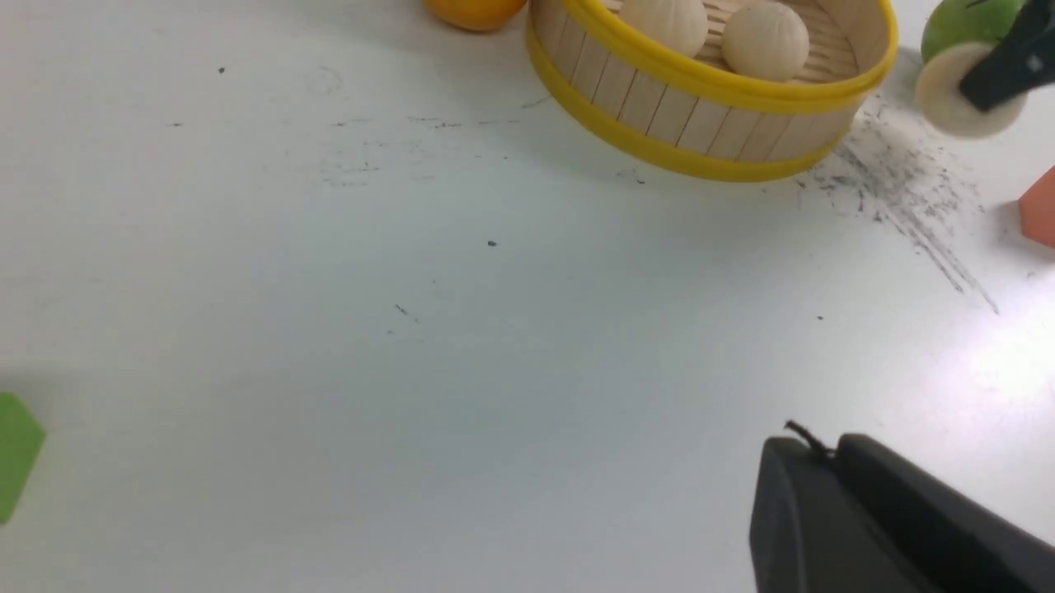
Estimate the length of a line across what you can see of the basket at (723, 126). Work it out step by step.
True span ≈ 18.1 cm
Edge pixels: (550, 91), (872, 91)
Span in the image = 872 - 550 = 322 px
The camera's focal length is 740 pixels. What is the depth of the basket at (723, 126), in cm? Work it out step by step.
Depth = focal length · true span / span in the image = 740 · 18.1 / 322 = 41.6 cm
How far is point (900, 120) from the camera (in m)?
0.511
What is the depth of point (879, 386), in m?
0.374
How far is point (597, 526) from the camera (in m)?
0.302
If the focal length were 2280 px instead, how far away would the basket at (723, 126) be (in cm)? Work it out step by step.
Depth = focal length · true span / span in the image = 2280 · 18.1 / 322 = 128.2 cm
